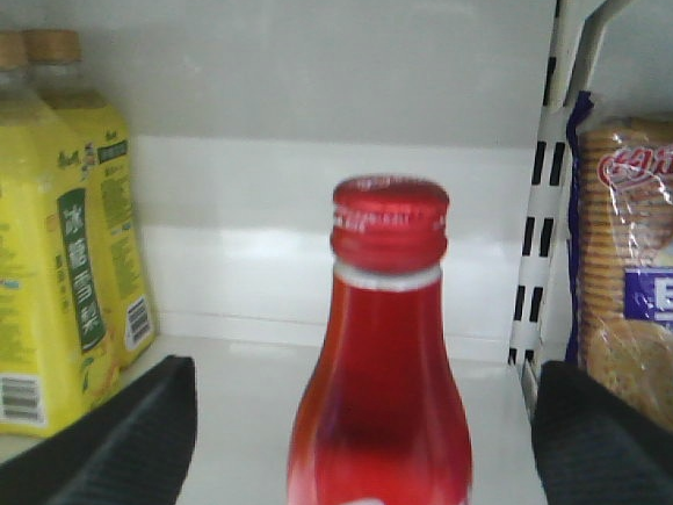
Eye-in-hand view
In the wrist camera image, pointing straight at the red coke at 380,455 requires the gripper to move down.
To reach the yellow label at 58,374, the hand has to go left.
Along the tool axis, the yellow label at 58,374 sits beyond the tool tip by 6.7in.
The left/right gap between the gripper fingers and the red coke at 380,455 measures 0.1in to the right.
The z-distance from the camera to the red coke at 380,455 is 5.3in.
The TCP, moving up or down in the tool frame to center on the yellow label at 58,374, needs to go 4.0in down.
